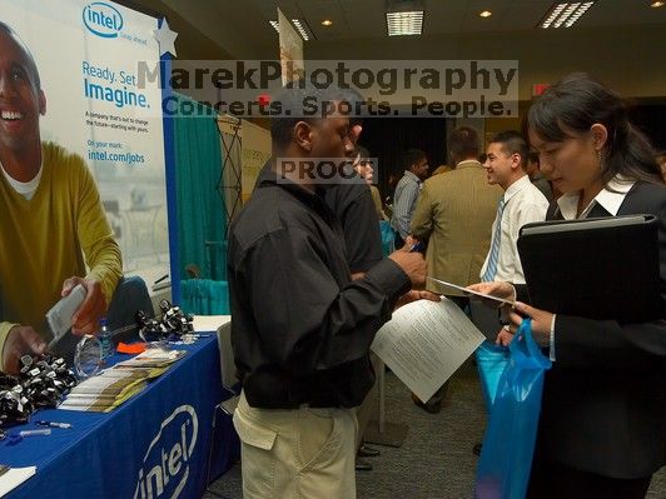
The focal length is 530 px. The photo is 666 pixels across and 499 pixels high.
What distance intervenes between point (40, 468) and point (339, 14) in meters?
6.77

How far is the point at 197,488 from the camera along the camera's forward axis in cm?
221

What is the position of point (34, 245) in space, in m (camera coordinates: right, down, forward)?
(-0.95, -0.01, 1.68)

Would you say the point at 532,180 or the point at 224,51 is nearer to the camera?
the point at 532,180

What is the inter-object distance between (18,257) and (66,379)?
0.40 metres

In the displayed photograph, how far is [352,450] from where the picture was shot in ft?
4.41

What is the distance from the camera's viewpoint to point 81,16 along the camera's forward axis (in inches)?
74.5

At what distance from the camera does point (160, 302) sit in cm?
242

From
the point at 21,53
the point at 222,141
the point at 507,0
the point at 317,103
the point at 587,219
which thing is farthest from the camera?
the point at 507,0

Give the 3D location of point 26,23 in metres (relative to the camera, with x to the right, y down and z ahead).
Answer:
(-0.95, -0.70, 1.63)

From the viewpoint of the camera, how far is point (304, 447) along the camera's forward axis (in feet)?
4.11

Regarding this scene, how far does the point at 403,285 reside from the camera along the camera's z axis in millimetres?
1179

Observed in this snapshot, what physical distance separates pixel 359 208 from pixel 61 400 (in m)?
1.40

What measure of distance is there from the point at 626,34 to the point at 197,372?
8.10m

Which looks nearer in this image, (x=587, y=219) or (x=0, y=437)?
(x=587, y=219)

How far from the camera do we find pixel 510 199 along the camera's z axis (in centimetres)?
261

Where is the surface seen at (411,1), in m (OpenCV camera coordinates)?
(0.93, -2.95, 6.33)

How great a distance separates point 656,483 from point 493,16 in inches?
247

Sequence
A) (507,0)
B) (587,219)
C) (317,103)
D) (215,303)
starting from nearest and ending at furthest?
(587,219)
(317,103)
(215,303)
(507,0)

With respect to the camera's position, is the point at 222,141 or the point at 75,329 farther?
the point at 222,141

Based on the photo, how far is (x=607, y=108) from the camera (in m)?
1.06

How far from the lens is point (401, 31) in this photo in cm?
760

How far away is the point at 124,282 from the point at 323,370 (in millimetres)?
1325
